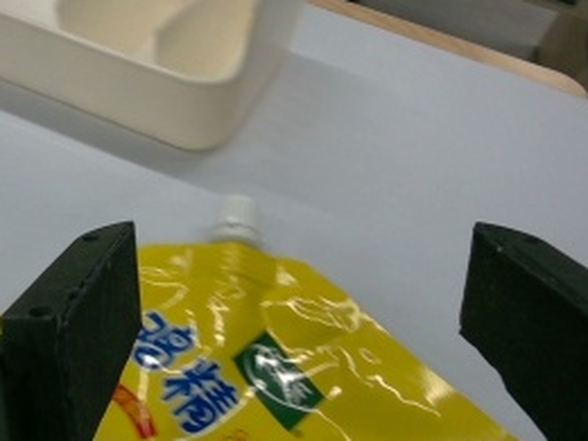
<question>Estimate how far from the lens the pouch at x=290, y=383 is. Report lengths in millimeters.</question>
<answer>176 mm.</answer>
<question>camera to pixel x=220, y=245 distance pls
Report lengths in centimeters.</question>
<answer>19.3 cm.</answer>
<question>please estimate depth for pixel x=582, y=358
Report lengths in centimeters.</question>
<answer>7.2 cm.</answer>
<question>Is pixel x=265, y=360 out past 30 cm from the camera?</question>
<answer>No.</answer>
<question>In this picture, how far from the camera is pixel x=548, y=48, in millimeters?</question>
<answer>1715 mm.</answer>
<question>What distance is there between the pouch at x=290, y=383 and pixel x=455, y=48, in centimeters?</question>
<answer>34.9 cm.</answer>
